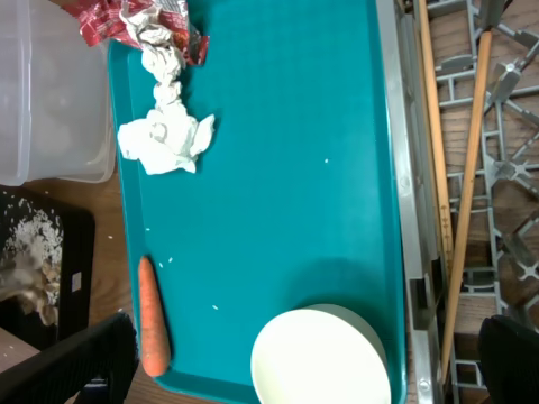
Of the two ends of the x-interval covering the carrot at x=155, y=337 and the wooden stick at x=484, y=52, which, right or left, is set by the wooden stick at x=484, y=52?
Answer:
Right.
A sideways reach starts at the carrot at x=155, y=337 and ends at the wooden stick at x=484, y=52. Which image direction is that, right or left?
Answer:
Right.
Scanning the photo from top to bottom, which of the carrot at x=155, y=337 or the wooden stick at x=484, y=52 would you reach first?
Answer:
The wooden stick.
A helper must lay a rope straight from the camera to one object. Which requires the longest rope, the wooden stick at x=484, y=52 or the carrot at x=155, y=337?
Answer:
The carrot.
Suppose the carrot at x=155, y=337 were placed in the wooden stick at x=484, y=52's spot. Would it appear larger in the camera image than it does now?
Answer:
Yes.
